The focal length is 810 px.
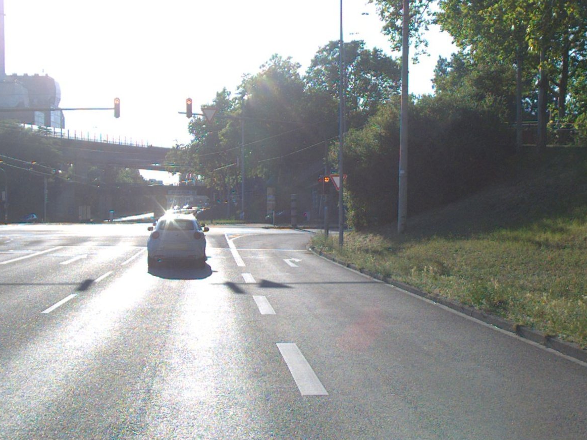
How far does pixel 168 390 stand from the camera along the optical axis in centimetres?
719

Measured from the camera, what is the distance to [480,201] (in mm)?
33947

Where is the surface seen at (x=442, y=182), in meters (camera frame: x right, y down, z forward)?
(6.84, -1.62, 37.30)

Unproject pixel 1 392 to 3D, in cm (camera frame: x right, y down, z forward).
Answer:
(-249, 140, 697)

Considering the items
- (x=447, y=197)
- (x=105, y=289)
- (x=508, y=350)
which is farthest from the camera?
(x=447, y=197)

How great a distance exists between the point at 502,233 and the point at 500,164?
56.4ft

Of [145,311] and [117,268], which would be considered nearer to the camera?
[145,311]

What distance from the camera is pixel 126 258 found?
27.5m

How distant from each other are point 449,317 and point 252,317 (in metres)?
3.17

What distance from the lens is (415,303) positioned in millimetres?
15058

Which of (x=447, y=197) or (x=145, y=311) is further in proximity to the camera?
(x=447, y=197)

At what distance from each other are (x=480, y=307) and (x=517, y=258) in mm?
7163

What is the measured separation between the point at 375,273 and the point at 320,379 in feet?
45.7

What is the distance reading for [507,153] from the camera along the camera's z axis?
43691mm

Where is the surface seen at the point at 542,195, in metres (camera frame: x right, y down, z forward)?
(9.24, -0.86, 30.06)

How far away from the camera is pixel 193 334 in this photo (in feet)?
35.0

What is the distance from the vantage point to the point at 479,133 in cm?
3800

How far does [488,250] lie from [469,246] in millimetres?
1523

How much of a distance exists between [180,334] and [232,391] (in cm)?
357

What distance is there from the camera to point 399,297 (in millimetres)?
16075

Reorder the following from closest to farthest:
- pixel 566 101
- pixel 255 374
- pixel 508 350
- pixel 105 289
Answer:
pixel 255 374
pixel 508 350
pixel 105 289
pixel 566 101

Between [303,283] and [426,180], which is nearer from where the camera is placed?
[303,283]

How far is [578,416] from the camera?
6.44m
